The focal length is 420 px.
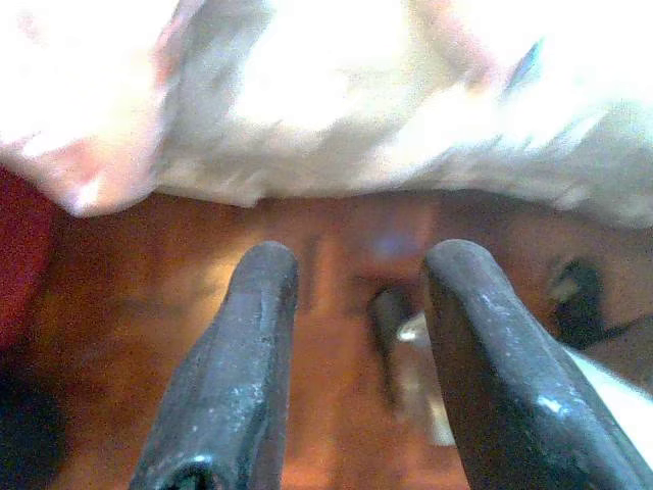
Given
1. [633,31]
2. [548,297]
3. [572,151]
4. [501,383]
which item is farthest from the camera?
[548,297]

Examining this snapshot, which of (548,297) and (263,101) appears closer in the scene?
(263,101)

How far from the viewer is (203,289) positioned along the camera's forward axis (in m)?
0.670

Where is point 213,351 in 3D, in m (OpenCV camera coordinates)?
(-0.017, 0.016, 0.062)

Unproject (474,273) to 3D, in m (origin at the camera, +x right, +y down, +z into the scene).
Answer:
(0.030, 0.006, 0.081)

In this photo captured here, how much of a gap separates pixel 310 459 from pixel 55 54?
0.659m

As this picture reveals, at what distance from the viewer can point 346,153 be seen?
1.014 feet

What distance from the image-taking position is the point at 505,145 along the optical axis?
28.5 cm

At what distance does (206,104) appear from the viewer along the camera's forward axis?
257 millimetres

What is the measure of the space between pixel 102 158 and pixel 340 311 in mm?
471

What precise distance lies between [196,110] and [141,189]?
0.066 metres

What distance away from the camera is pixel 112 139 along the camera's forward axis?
0.803 ft

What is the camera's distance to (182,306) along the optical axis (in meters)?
0.675

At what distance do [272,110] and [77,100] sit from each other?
112 millimetres

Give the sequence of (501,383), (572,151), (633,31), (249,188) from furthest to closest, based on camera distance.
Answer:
(249,188), (572,151), (633,31), (501,383)

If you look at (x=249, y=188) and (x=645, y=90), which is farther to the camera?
(x=249, y=188)

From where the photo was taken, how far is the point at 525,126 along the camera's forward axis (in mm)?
268

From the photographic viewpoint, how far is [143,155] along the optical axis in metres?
0.255

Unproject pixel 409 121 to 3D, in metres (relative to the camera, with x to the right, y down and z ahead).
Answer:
(0.058, -0.083, 0.278)

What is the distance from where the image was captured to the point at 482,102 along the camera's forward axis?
0.260 m

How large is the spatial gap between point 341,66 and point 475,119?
9.6cm

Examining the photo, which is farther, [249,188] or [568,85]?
[249,188]

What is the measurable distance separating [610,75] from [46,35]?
0.322 metres
